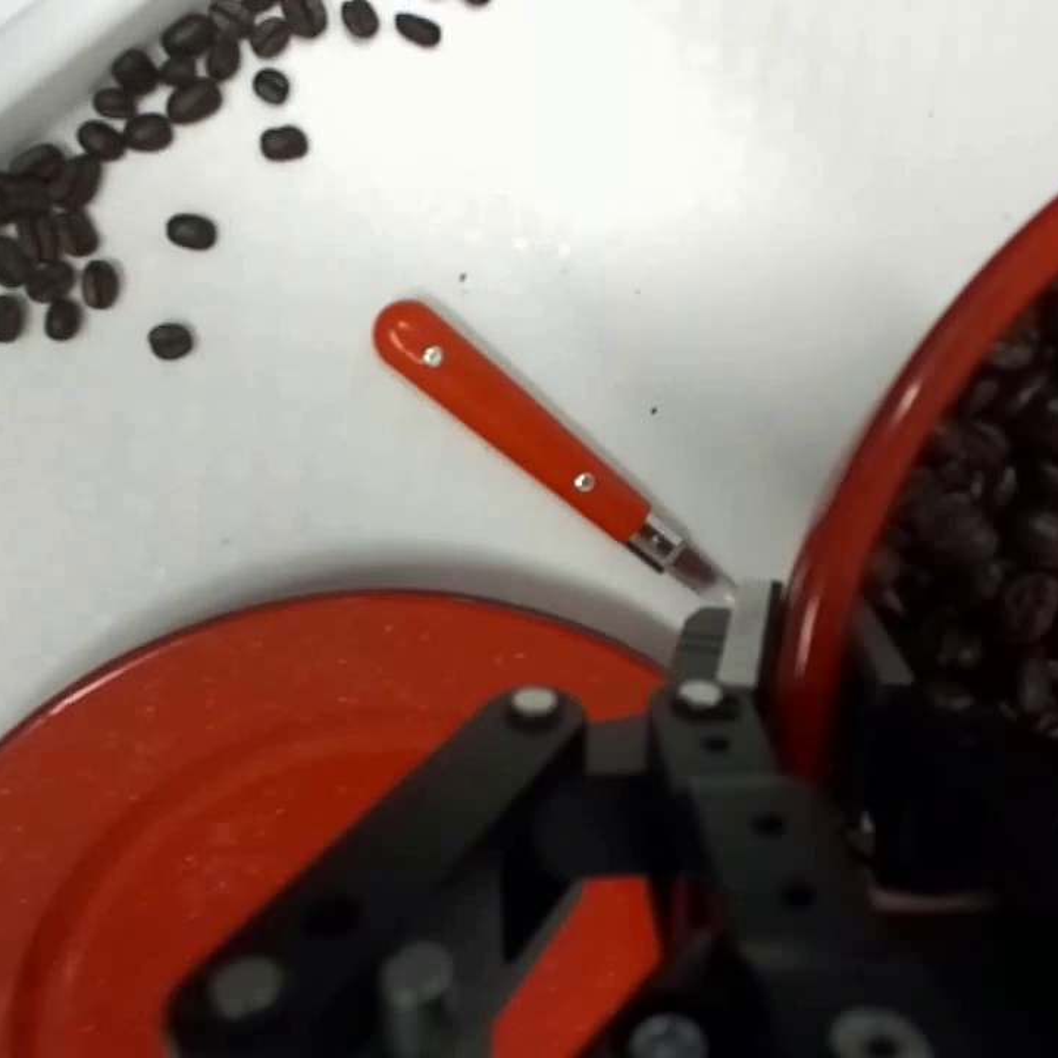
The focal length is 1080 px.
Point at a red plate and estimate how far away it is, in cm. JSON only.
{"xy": [166, 791], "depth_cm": 27.4}
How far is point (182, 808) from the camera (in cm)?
28.0
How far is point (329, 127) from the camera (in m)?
0.26
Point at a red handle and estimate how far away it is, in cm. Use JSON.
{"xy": [422, 343], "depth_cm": 26.5}
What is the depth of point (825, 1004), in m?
0.07
